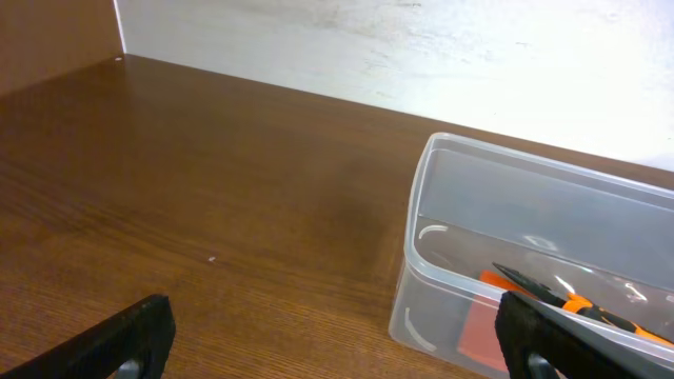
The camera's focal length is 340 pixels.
How far away from the viewer does the spot at pixel <158, 124> sit, in inches? Leave out the unit.
19.2
From the camera, how far is the spot at pixel <488, 234>, in inches? Leave out the unit.
14.9
What's the camera's distance to the spot at pixel <632, 187>, in inches? Leave out the unit.
12.0
